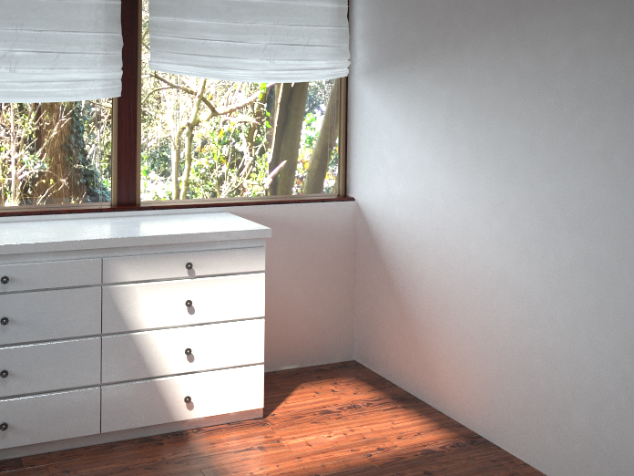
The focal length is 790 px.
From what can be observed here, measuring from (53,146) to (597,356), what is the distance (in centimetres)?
260

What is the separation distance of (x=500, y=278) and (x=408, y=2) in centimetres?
145

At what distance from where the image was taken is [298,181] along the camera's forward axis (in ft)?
14.8

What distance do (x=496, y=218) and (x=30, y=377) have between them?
205cm

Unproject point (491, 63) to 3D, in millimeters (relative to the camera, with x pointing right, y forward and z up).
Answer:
(759, 3435, 757)

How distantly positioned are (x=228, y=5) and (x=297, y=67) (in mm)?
506

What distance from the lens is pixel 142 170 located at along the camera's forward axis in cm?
408

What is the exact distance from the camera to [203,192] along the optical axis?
4251 millimetres

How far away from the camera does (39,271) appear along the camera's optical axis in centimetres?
323

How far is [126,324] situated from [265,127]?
4.73 feet

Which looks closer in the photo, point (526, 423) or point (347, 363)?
point (526, 423)

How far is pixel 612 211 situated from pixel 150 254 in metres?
1.85

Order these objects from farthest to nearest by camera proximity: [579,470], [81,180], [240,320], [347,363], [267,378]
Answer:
1. [347,363]
2. [267,378]
3. [81,180]
4. [240,320]
5. [579,470]

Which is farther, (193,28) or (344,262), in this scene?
(344,262)

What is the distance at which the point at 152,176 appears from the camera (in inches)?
162

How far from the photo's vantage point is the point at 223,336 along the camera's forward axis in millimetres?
3652

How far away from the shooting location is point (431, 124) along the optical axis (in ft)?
12.7

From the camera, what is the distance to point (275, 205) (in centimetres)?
432

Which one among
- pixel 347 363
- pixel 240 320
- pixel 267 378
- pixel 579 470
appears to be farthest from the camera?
pixel 347 363

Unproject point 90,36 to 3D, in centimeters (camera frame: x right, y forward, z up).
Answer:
(-111, 376, 98)

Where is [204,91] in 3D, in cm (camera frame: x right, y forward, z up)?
(-60, 416, 78)

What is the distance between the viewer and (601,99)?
2927 millimetres

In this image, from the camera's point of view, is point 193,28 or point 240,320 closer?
point 240,320
